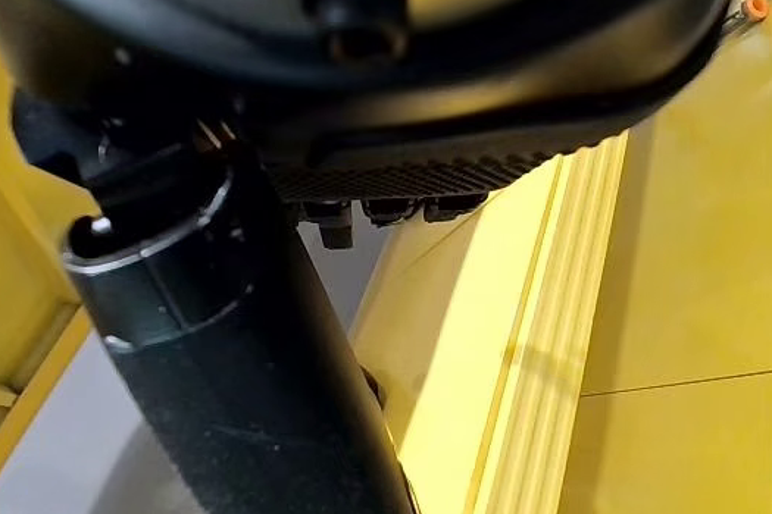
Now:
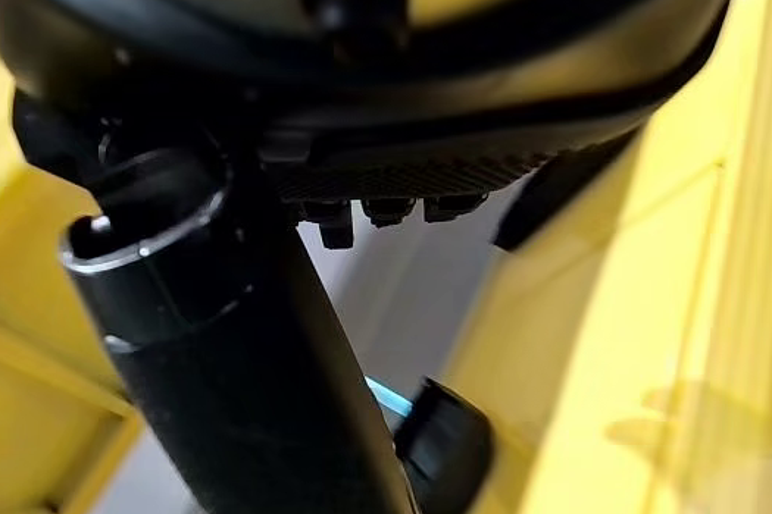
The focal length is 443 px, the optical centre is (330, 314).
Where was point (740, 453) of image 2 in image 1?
[559, 400]
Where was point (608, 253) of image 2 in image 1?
[476, 224]
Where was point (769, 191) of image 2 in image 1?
[599, 170]
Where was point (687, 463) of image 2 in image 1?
[516, 412]
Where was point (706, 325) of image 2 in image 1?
[538, 292]
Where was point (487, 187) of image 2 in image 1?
on the gripper
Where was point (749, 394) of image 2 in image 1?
[569, 350]
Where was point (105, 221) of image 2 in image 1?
on the gripper
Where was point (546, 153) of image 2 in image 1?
on the gripper
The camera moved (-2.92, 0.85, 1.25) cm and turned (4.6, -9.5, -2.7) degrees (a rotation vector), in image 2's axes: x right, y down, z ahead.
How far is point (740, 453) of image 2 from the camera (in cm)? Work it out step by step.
Match in image 1: (559, 400)
Lens distortion: small
Without the rotation = (559, 400) rotated by (-4.6, 9.5, 2.7) degrees = (662, 464)
Disparity in x = 662 - 740 = -78 px
Pixels from centre = 662 - 330 = 332 px
Depth = (focal length * move right - pixels from centre * move ahead) / disparity = (443 * (-2.92) - 332 * 1.25) / (-78) = (-1293.56 - 415) / (-78) = -1708.56 / (-78) = 21.9 cm
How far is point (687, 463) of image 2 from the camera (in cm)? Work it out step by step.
Match in image 1: (516, 412)
Lens distortion: small
Without the rotation = (516, 412) rotated by (-4.6, 9.5, 2.7) degrees = (609, 473)
Disparity in x = 609 - 687 = -78 px
Pixels from centre = 609 - 330 = 279 px
Depth = (focal length * move right - pixels from centre * move ahead) / disparity = (443 * (-2.92) - 279 * 1.25) / (-78) = (-1293.56 - 348.75) / (-78) = -1642.31 / (-78) = 21.1 cm
